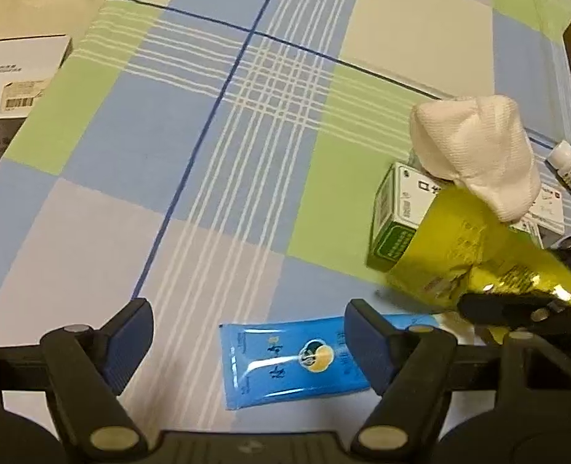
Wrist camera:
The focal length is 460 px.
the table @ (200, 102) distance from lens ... 304 millimeters.
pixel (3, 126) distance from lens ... 351 millimeters.
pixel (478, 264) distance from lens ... 211 millimeters.
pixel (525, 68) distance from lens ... 400 millimeters.
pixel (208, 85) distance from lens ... 311 millimeters.
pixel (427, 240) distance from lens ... 218 millimeters.
